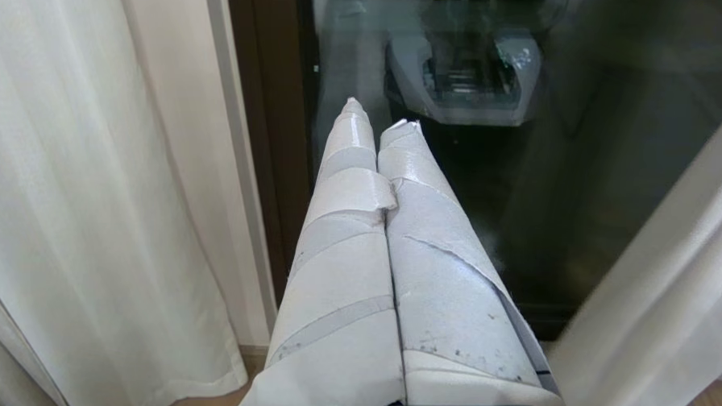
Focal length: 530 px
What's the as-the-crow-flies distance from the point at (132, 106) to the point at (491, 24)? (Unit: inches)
~21.3 inches

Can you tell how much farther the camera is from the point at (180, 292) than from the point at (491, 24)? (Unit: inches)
~5.6 inches

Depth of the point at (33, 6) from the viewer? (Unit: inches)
~21.8 inches

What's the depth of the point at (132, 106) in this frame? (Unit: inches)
~26.8 inches

